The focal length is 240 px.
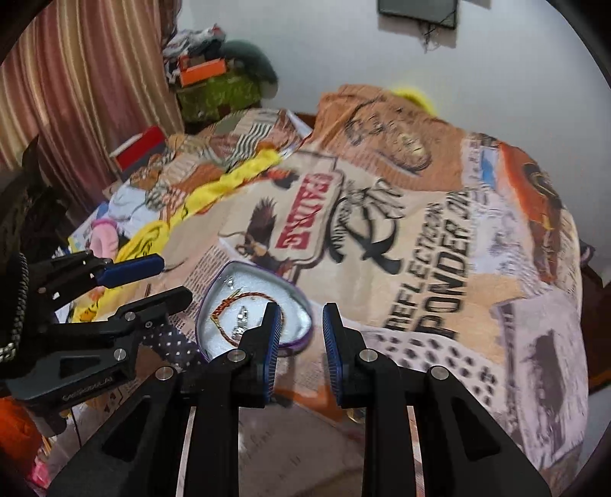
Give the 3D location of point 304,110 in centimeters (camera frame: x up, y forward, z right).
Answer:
(99.2, 143.0, 4.6)

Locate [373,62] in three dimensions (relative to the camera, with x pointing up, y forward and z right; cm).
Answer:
(105.9, 94.1, 41.8)

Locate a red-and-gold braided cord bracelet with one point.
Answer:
(223, 308)

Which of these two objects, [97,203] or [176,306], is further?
[97,203]

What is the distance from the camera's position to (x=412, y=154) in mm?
460

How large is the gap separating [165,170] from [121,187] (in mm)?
184

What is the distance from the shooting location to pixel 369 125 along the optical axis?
0.46 meters

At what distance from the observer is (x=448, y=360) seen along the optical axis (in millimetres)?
144

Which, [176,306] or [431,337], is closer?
[176,306]

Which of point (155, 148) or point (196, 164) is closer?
point (196, 164)

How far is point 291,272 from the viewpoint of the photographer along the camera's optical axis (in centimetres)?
25.7

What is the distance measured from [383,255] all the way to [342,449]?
7.69 inches

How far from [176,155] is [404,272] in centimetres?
89.3

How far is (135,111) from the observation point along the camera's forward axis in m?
1.14

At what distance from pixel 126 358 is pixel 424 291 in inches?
10.07

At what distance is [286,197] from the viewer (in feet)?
1.00

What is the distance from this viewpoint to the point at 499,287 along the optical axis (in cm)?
18.0

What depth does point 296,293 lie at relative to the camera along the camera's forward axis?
20.7 cm
